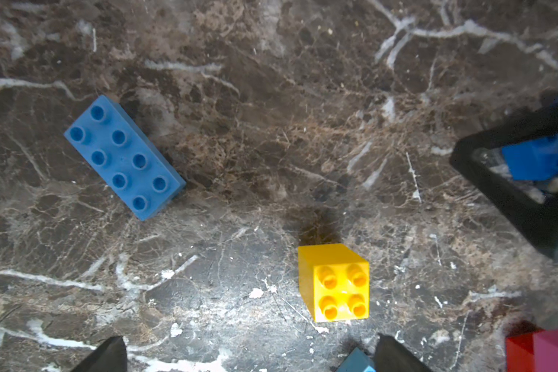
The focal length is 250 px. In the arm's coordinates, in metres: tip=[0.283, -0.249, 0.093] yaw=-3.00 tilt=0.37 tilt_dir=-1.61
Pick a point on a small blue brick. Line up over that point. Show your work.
Small blue brick: pixel (104, 133)
Going straight down, the gripper lands at: (241, 274)
Error right in the image: about -0.077 m
Error up in the image: about 0.088 m
Image right, in the arm's axes = (cos(yaw), sin(yaw)) = (cos(-3.00), sin(-3.00)) = (-0.990, -0.141)
Image up, in the arm's axes = (-sin(yaw), cos(yaw)) = (0.141, -0.990)
Move = error right * image right + error up * image up = -0.077 * (-0.990, -0.141) + 0.088 * (0.141, -0.990) = (0.089, -0.076) m
New position = tip + move = (0.283, -0.249) + (0.089, -0.076) = (0.372, -0.325) m
Distance to move = sqrt(0.089^2 + (-0.076)^2) = 0.117 m
Lined up before moving (within 0.02 m)? 0.117 >= 0.02, so no
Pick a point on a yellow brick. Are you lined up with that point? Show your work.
Yellow brick: pixel (332, 269)
Going straight down, the gripper lands at: (241, 274)
Error right in the image: about 0.050 m
Error up in the image: about 0.015 m
Image right, in the arm's axes = (cos(yaw), sin(yaw)) = (cos(-3.00), sin(-3.00)) = (-0.990, -0.141)
Image up, in the arm's axes = (-sin(yaw), cos(yaw)) = (0.141, -0.990)
Move = error right * image right + error up * image up = 0.050 * (-0.990, -0.141) + 0.015 * (0.141, -0.990) = (-0.047, -0.022) m
New position = tip + move = (0.283, -0.249) + (-0.047, -0.022) = (0.236, -0.271) m
Distance to move = sqrt((-0.047)^2 + (-0.022)^2) = 0.052 m
Lined up (within 0.02 m)? 0.052 >= 0.02, so no
